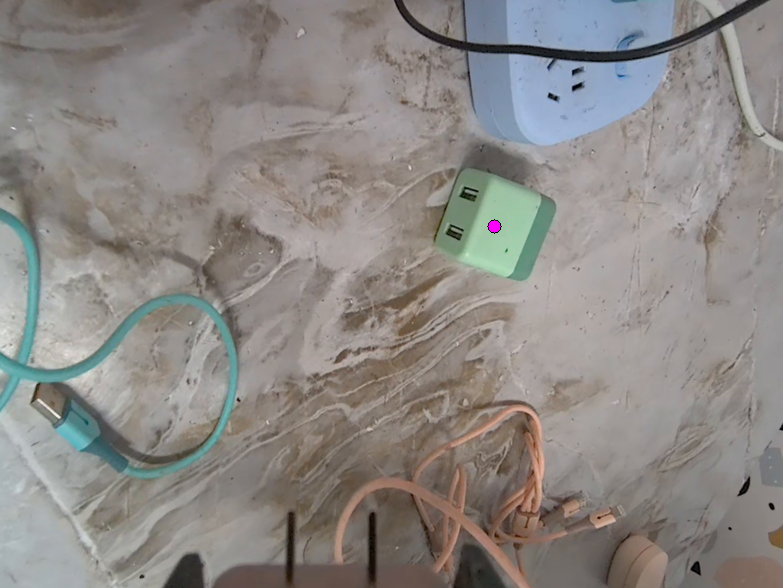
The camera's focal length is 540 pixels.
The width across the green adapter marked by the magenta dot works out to 5.0 cm.
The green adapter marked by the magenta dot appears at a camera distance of 24.8 cm.
